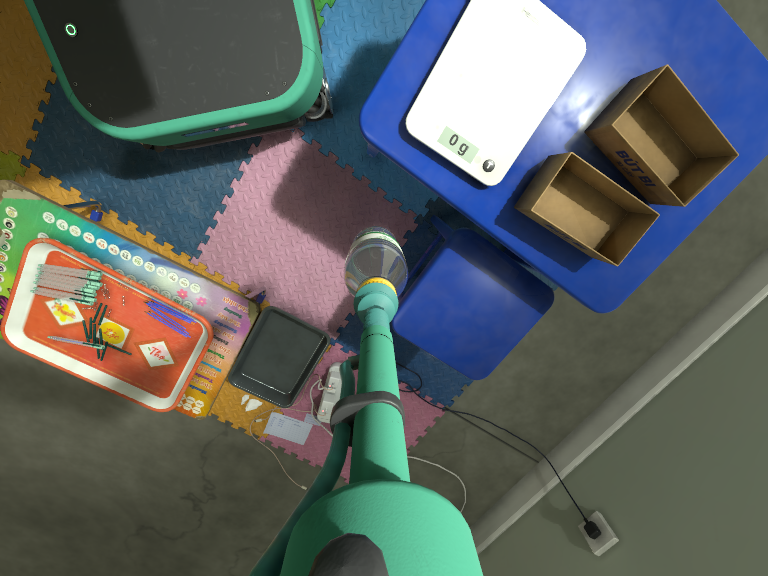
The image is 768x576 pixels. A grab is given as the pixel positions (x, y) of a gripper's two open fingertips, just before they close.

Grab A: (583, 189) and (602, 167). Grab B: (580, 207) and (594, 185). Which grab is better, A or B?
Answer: A

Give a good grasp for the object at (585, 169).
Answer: [[593, 195], [609, 173]]

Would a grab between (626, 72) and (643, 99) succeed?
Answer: Yes

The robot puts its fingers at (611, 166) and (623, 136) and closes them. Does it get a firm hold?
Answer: No

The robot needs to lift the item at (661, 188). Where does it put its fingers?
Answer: [[632, 196], [659, 169]]

